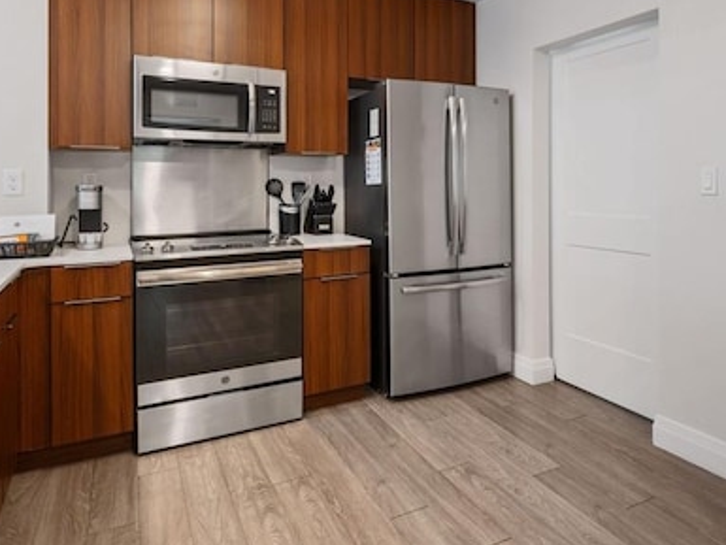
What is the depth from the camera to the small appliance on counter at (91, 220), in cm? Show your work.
Opposite edges: (89, 183), (92, 249)
True size parallel to the image plane ≈ 32.7 cm
Size in pixels = √((92 − 89)² + (249 − 183)²) = 66 px
Focal length ≈ 530 px
Distance from the camera = focal length × true size ÷ size in pixels = 530 × 32.7 ÷ 66 = 262.6 cm
